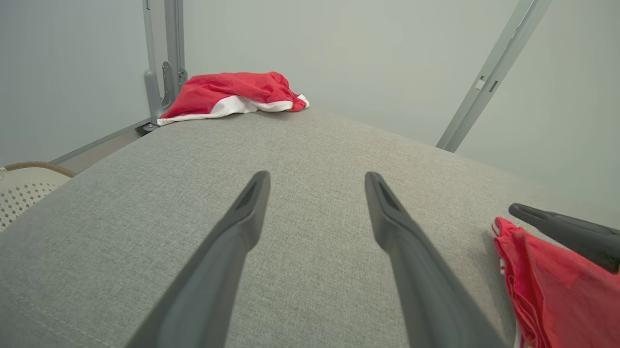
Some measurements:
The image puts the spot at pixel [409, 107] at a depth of seventy-one centimetres.
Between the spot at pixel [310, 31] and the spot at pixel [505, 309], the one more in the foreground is the spot at pixel [505, 309].
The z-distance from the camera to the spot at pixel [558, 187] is seventy-two centimetres.
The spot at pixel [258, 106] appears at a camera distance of forty centimetres.
